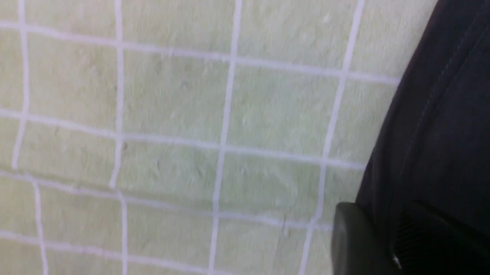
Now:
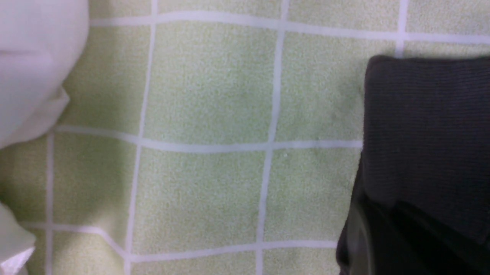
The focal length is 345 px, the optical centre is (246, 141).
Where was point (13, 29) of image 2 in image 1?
out of view
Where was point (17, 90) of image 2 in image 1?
out of view
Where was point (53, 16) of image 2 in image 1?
out of view
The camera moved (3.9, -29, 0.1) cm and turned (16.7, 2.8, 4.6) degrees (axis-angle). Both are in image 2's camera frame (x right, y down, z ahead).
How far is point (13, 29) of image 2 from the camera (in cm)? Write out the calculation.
Same point in image 1: out of view, so can't triangulate
Estimated depth ≈ 9.0 cm
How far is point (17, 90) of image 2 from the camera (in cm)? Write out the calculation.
Same point in image 1: out of view, so can't triangulate
Estimated depth ≈ 9.5 cm
